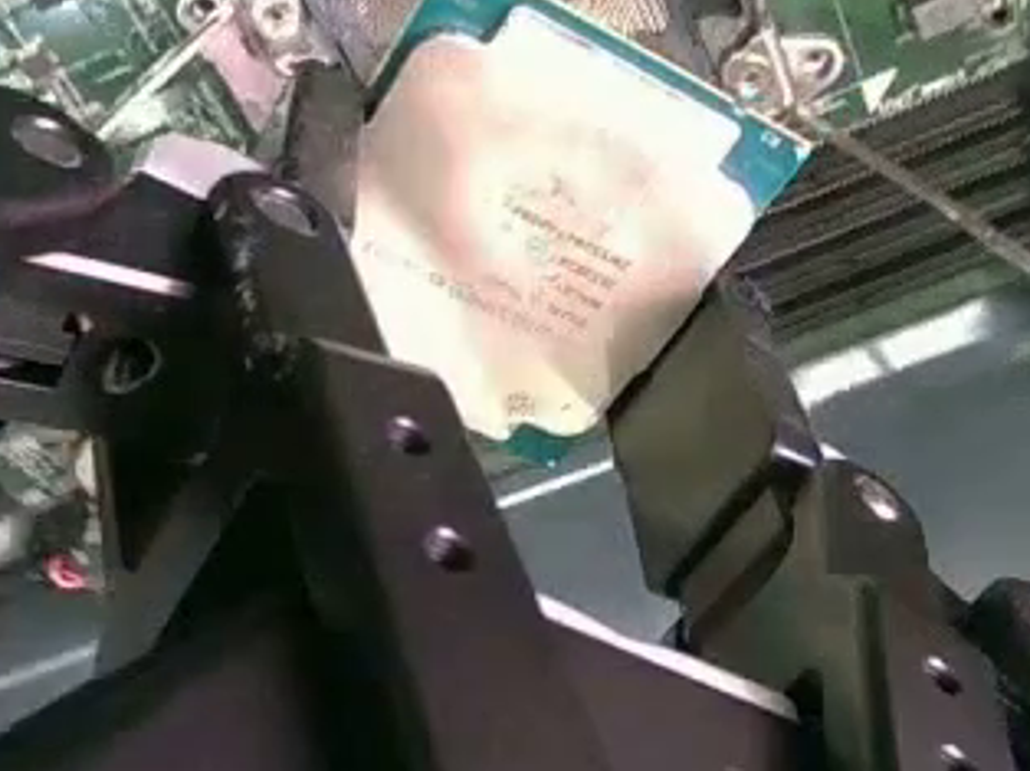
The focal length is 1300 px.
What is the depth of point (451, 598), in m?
0.074
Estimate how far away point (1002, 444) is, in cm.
23.9
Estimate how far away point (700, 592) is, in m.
0.126
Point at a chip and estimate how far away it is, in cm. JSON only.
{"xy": [546, 228], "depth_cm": 14.2}
